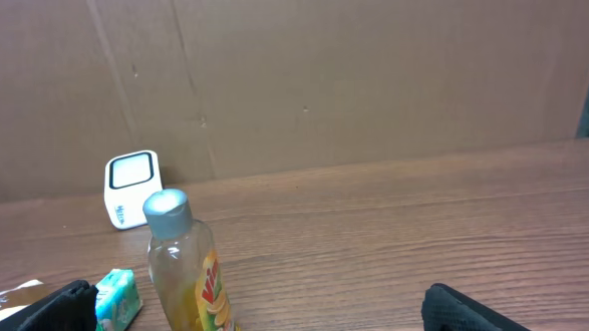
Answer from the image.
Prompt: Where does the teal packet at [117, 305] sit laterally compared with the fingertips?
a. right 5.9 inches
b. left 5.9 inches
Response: b.

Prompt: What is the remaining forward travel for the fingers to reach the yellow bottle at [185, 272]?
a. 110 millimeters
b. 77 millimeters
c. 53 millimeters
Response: a.

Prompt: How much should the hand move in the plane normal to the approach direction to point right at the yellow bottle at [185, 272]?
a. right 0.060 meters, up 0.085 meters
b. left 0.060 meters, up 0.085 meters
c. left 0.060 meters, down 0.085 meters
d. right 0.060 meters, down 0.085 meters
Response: c.

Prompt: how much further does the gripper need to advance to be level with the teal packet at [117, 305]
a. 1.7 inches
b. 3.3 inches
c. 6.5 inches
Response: c.

